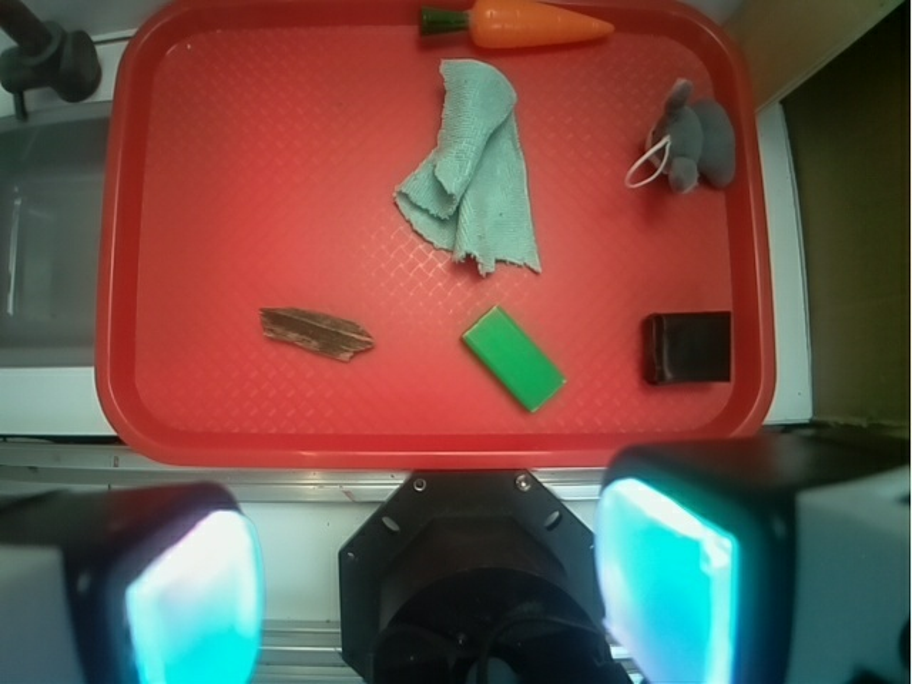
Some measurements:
<question>Tearing strips off a print of this image starting at its top, which of the gray plush bunny or the green block @ <513, 358> is torn away first?</question>
<answer>the gray plush bunny</answer>
<question>If you flipped this picture across its horizontal axis, on which side of the gray plush bunny would the green block @ <513, 358> be: right or left?</question>
<answer>left</answer>
<question>Which has fewer pixel columns between it and the image's left edge: the gray plush bunny or the green block @ <513, 358>?</question>
<answer>the green block</answer>
